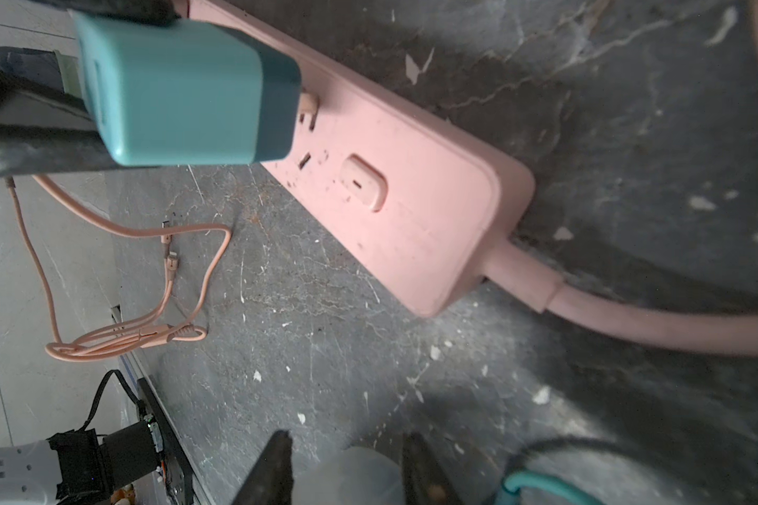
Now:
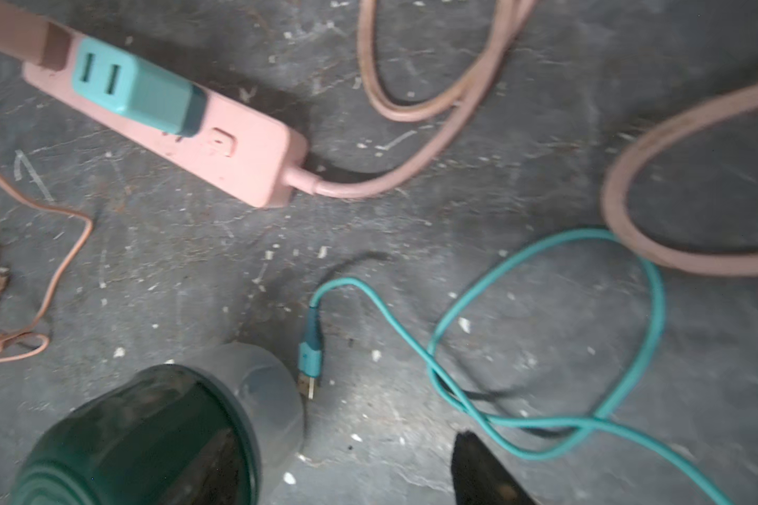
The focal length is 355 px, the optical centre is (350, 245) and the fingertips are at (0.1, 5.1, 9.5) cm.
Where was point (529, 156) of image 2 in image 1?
out of view
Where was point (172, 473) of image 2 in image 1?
out of view
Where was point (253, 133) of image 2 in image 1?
[419, 176]
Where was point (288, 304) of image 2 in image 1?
[461, 442]
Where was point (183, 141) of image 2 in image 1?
[307, 169]
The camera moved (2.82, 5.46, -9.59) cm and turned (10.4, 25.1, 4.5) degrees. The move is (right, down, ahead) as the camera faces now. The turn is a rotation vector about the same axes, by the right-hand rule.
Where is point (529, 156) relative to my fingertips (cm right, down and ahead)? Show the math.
Same point in image 1: out of view, so can't triangulate
Depth by eye ~ 16.6 cm
Right of the camera ~ 8.4 cm
Down from the camera ~ -3.9 cm
Offset = (right, down, depth) - fingertips = (8.4, -3.9, 16.6) - (0.1, 5.1, 9.5) = (8.3, -9.0, 7.1) cm
Between the fingers? no
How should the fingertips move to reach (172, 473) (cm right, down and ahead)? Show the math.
Same point in image 1: out of view, so can't triangulate
Depth by eye ~ 13.6 cm
Right of the camera ~ -6.8 cm
Down from the camera ~ 8.2 cm
Offset = (right, down, depth) - fingertips = (-6.8, 8.2, 13.6) - (0.1, 5.1, 9.5) = (-6.9, 3.1, 4.1) cm
Between the fingers? no
